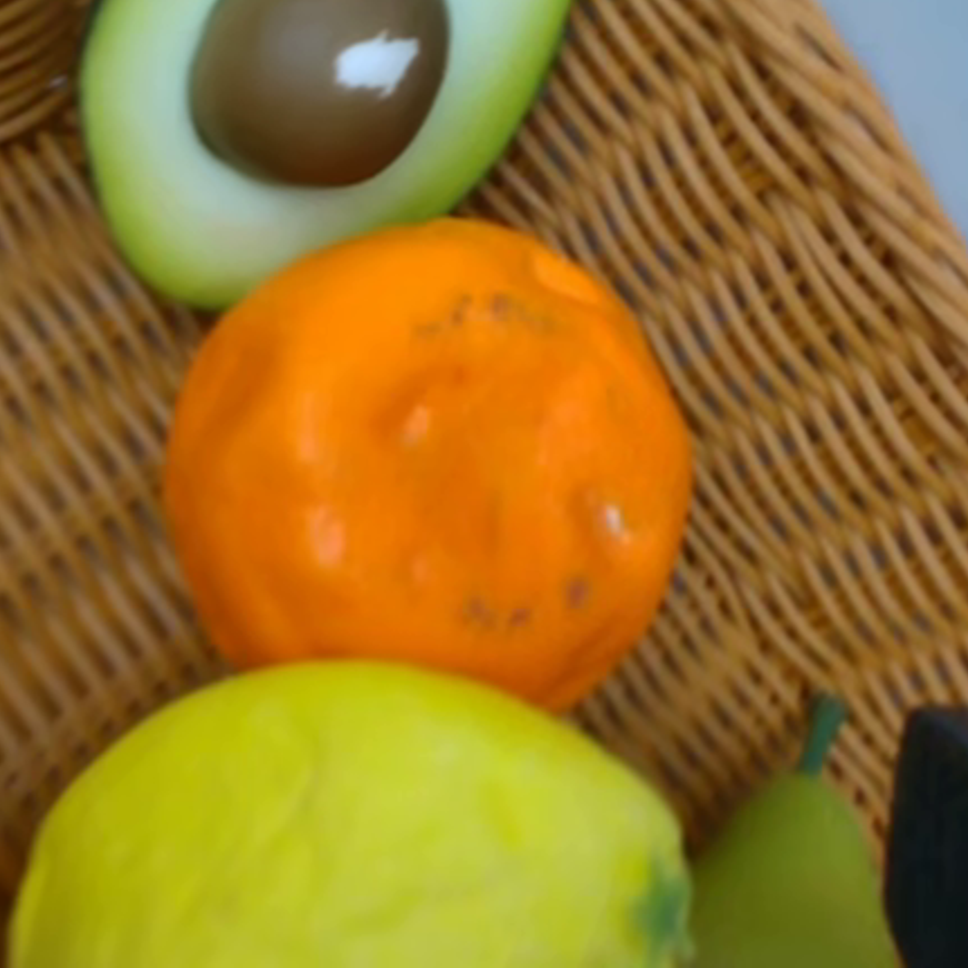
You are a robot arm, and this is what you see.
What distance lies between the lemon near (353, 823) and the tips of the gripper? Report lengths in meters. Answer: 0.033 meters
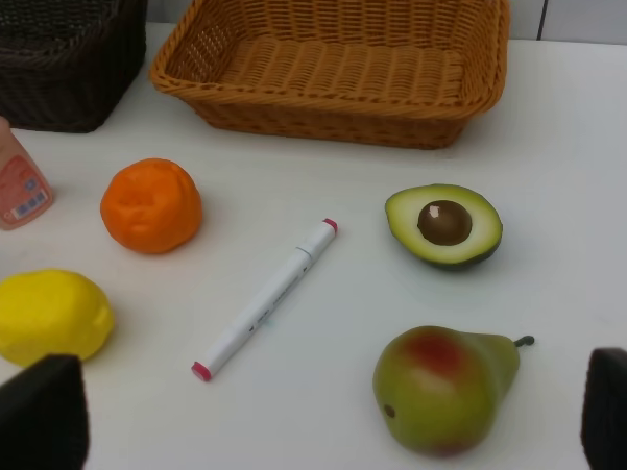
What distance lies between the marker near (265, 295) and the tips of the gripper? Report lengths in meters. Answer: 0.320 meters
